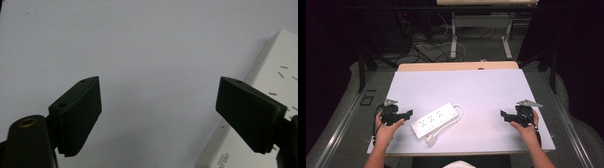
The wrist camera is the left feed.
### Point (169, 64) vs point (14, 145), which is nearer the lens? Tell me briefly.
Point (14, 145).

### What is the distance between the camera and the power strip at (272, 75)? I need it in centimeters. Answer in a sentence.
It's 16.3 cm away.

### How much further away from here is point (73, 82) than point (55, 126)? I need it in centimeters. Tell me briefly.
By about 9.6 cm.

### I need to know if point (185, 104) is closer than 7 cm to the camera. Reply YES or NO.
NO

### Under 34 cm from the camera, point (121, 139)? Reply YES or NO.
YES

